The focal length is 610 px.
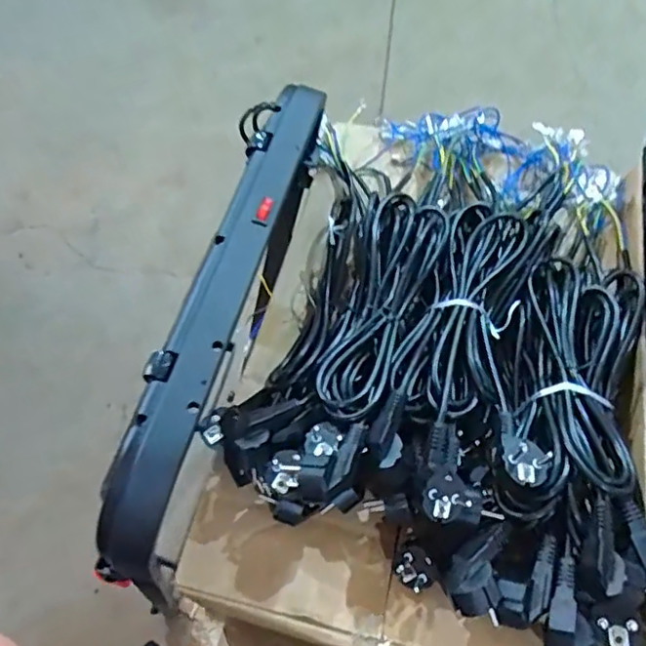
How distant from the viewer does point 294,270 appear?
0.63 m

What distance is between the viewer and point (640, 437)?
1.711 ft

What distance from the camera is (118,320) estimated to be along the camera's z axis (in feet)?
5.42

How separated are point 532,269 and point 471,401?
0.534 ft

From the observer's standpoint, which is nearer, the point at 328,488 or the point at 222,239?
the point at 328,488

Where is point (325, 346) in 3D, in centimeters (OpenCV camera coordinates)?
(0.2, 2.1, 54.1)

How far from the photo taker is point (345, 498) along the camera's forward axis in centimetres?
48.8

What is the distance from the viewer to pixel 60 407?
156.9cm

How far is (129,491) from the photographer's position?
41.6cm

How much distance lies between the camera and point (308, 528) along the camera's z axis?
1.683 feet

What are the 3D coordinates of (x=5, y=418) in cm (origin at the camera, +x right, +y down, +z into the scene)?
(-81.0, 24.3, 155.7)

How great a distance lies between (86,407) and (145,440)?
49.39 inches

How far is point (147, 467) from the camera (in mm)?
419

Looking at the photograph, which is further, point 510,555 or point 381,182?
point 381,182

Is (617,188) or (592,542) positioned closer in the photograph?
(592,542)

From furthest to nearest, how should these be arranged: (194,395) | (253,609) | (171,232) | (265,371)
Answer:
1. (171,232)
2. (265,371)
3. (253,609)
4. (194,395)

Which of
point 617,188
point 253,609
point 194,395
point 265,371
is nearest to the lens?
point 194,395

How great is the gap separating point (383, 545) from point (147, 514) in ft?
0.68

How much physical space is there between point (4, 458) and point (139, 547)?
1301 mm

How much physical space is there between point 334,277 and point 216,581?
11.68 inches

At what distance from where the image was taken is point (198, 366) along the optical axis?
45.4cm

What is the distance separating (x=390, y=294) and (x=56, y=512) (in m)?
1.24

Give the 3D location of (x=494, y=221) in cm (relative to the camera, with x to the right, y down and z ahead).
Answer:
(16.7, -10.0, 59.7)
